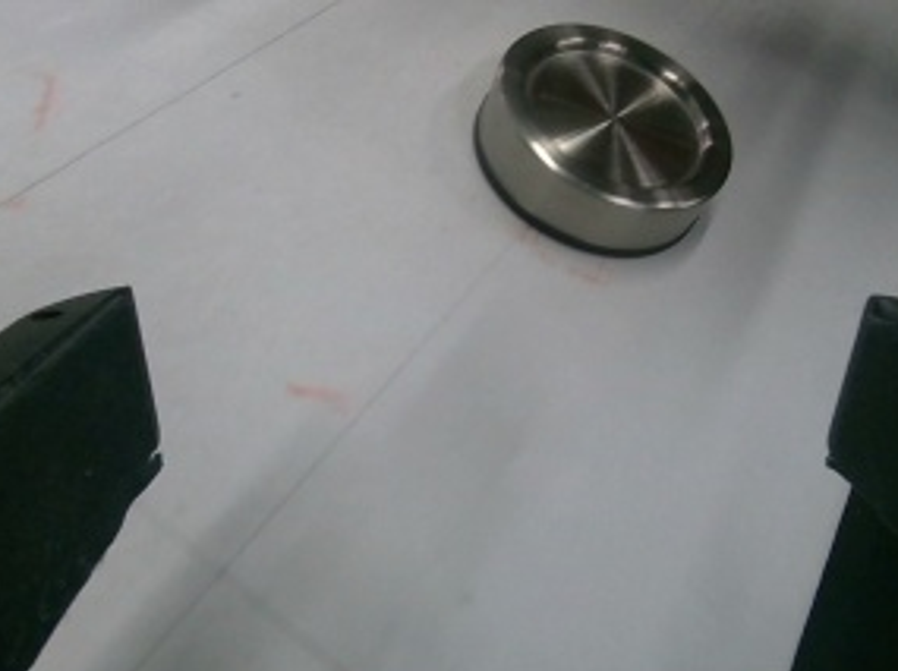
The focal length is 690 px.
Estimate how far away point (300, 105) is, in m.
0.19
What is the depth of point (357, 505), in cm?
14.1
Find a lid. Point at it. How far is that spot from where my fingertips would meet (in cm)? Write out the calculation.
Where the fingertips would meet: at (481, 348), depth: about 10.8 cm
Lid: at (603, 133), depth: about 18.8 cm
Ahead = object depth - fingertip depth = 18.8 - 10.8 = 8.0 cm
Right of the fingertips: about 3.7 cm
Down from the fingertips: about -6.3 cm
Distance = sqrt(ahead^2 + right^2 + down^2) = sqrt(8.0^2 + 3.7^2 + (-6.3)^2) = 10.8 cm
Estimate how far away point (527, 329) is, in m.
0.17
